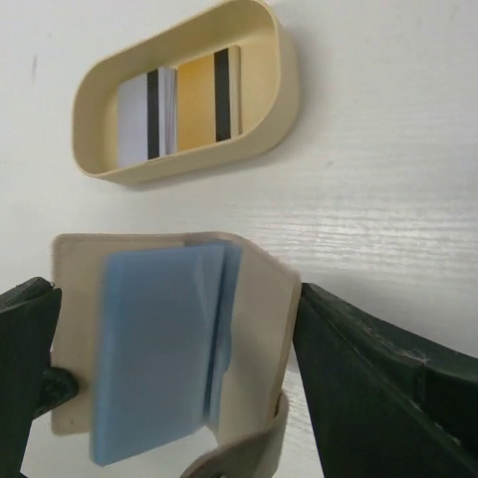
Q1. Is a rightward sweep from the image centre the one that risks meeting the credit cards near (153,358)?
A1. No.

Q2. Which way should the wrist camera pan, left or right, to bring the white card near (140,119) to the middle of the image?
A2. Left.

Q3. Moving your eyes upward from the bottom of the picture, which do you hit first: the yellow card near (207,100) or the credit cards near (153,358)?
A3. The credit cards.

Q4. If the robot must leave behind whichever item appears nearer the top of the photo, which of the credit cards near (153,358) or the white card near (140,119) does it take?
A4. The credit cards.

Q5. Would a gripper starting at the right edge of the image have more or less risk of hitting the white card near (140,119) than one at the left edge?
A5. Less.

